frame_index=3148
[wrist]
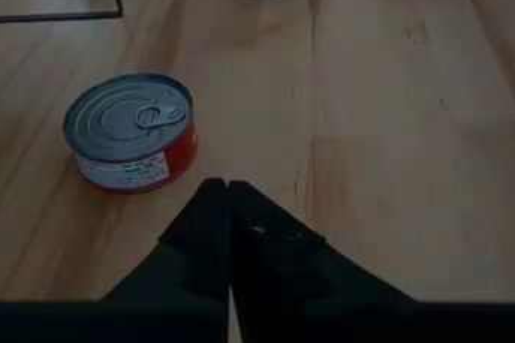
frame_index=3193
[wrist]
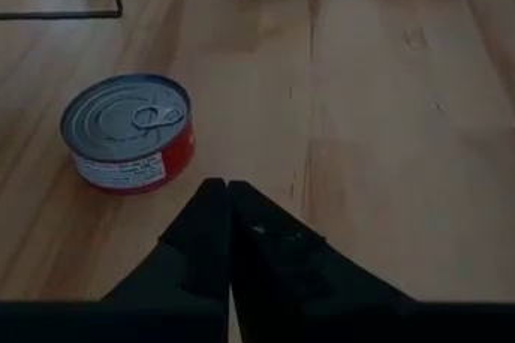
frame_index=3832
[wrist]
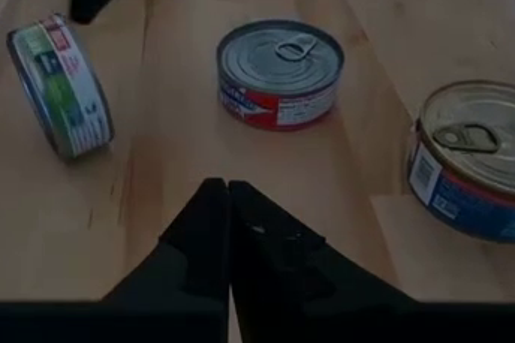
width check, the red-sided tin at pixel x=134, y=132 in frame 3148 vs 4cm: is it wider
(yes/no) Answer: Yes.
